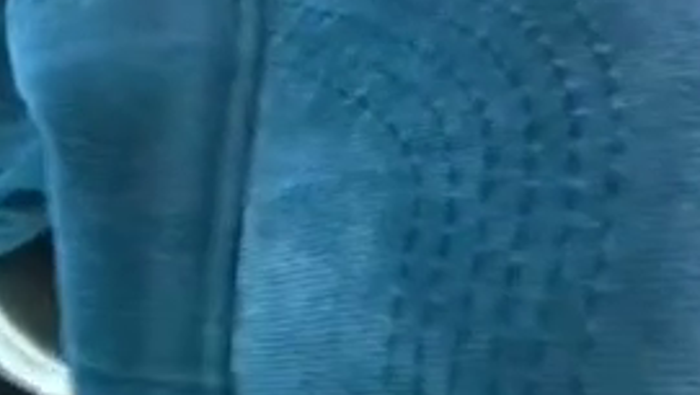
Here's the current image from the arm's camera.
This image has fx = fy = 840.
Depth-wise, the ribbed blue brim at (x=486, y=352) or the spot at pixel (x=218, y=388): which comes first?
The ribbed blue brim at (x=486, y=352) is in front.
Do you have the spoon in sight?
No.
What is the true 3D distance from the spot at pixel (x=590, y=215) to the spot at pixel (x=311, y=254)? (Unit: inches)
Somewhere around 1.6 inches.
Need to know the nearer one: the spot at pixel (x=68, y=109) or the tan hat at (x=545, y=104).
This image doesn't seem to have a tan hat in it.
